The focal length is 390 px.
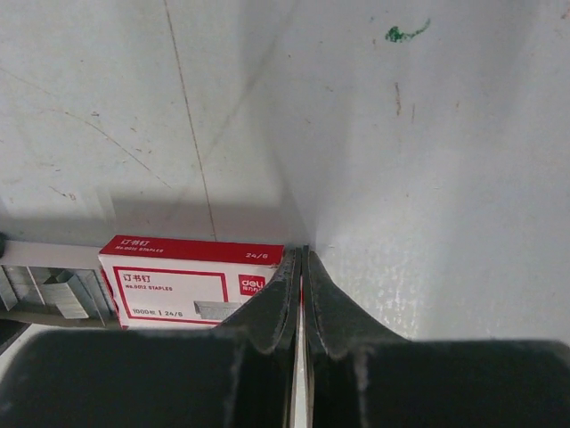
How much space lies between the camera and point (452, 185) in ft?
0.418

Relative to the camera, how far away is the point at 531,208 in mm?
127

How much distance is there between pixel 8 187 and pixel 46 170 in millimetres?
21

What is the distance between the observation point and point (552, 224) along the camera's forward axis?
129 millimetres

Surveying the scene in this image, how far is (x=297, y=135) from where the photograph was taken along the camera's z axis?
0.127 meters

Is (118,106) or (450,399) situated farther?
(118,106)

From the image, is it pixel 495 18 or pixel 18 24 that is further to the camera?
pixel 18 24

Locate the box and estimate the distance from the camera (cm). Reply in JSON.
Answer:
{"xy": [191, 281], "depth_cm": 14.5}

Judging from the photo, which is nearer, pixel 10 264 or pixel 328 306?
pixel 328 306

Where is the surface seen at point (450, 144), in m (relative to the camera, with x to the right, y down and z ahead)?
(0.053, -0.022, 0.121)

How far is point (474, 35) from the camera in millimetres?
104

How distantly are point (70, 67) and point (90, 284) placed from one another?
3.26 inches

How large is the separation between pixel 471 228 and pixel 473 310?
4.1cm

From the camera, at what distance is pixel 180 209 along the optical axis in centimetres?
14.8

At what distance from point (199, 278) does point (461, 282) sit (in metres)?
0.101

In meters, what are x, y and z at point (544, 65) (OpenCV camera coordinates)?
(0.074, -0.043, 0.105)

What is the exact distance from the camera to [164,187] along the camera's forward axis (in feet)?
0.473

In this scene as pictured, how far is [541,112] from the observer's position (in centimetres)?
11.2
